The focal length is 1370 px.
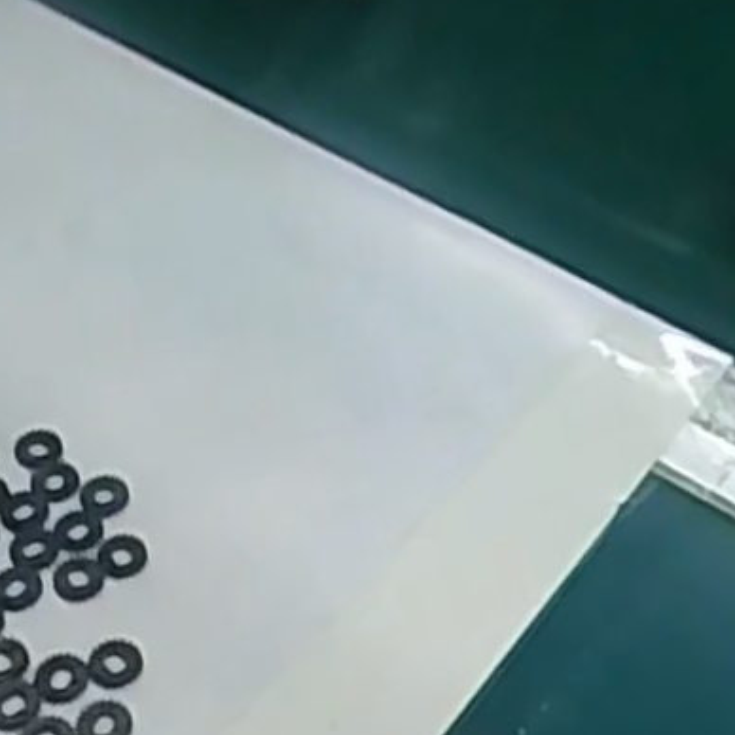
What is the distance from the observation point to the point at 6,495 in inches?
11.83

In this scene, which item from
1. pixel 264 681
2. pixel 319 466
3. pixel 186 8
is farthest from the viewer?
pixel 186 8

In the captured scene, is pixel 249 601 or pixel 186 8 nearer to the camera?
pixel 249 601

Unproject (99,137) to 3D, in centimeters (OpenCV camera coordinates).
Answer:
(-7.7, -6.6, 38.9)

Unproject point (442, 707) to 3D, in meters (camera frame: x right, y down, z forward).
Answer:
(0.015, 0.067, 0.272)

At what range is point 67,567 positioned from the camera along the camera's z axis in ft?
0.938

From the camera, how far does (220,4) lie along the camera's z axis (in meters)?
0.705

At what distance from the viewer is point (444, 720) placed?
27.1cm

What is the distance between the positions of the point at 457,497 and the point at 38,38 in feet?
0.652

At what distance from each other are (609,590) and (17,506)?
0.129 metres

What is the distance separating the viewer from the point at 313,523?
0.303 meters

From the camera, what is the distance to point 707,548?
0.304 metres

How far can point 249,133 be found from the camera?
15.32 inches

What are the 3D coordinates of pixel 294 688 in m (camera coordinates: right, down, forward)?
(-0.015, 0.064, 0.274)

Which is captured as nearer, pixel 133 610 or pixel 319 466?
pixel 133 610

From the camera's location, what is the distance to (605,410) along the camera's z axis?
1.070 ft

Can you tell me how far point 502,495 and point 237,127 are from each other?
0.472ft

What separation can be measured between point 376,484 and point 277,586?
0.036 meters

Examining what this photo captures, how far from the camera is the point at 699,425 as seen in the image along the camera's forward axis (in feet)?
1.068

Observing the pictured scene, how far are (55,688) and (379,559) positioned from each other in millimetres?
75

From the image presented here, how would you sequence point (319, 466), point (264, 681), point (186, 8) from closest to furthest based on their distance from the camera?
point (264, 681) → point (319, 466) → point (186, 8)

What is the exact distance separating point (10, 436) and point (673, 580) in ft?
0.498
